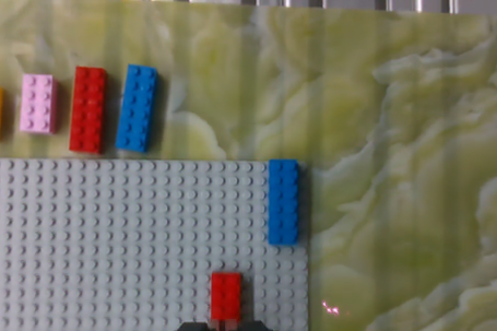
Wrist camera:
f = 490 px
range the blue brick at (284, 168) to the separate blue block at (140, 82): 9.4 cm
